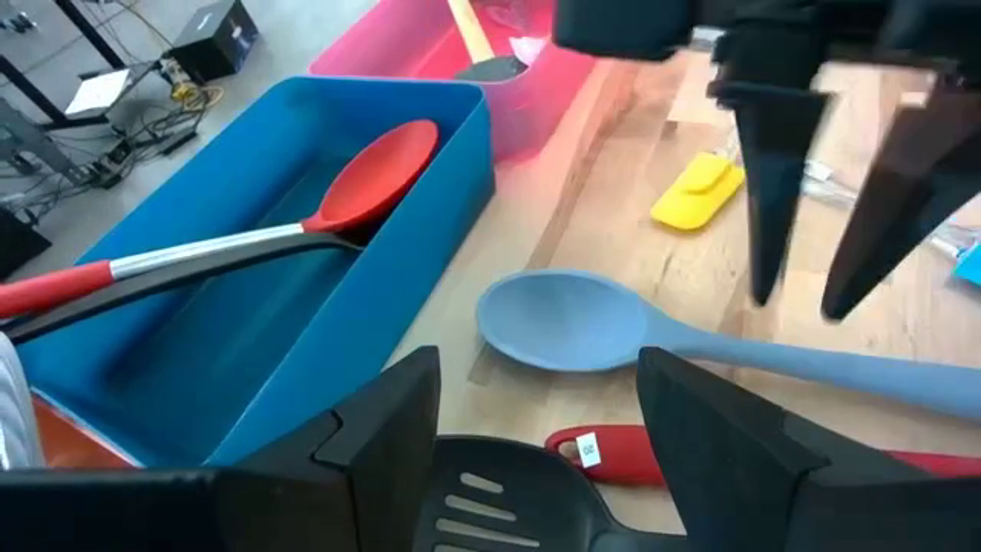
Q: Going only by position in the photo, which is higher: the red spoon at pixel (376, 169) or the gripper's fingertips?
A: The red spoon at pixel (376, 169).
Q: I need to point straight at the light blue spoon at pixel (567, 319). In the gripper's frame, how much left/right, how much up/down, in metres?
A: 0.025 metres to the right / 0.047 metres down.
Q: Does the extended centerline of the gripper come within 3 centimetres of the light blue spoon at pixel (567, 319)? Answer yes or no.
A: No.
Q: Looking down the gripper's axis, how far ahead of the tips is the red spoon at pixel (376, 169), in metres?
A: Approx. 0.238 metres.
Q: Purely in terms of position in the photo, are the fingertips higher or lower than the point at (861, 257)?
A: Lower.
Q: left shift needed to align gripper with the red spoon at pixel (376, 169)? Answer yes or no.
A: Yes.
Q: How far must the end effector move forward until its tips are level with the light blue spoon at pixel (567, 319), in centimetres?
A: Approx. 12.8 centimetres.
